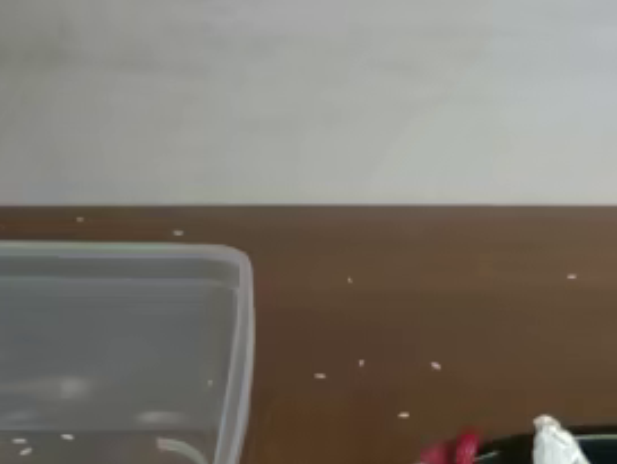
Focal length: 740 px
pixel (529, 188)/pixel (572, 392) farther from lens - Pixel (529, 188).
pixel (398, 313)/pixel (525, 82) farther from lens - Pixel (525, 82).
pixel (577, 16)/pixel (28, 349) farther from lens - Pixel (577, 16).
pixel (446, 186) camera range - 64 centimetres.
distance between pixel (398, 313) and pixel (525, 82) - 25 centimetres.
